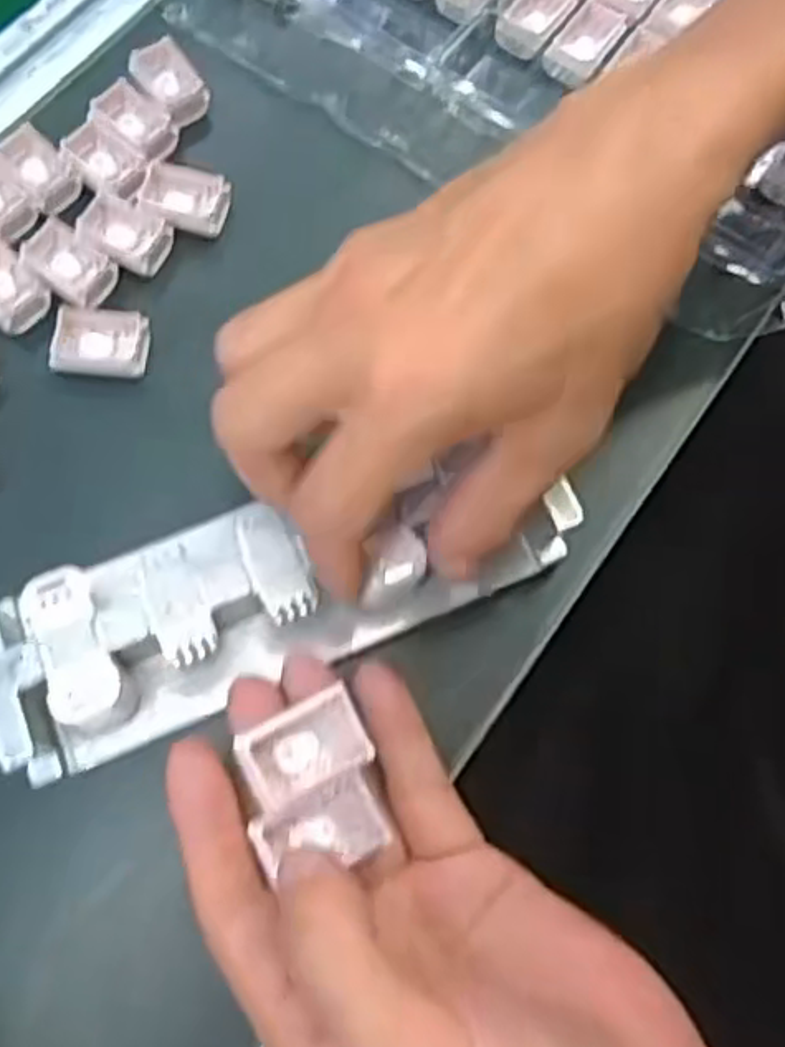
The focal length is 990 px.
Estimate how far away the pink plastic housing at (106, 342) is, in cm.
37.5
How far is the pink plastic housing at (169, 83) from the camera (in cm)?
41.8
